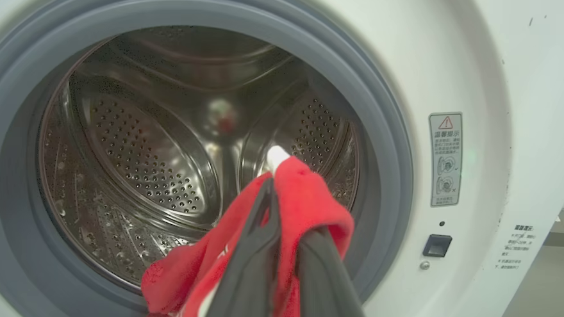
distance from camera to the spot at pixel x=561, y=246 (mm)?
1299
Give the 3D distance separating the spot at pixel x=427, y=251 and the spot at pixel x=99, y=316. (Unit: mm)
313
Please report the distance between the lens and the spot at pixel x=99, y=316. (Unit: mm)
297
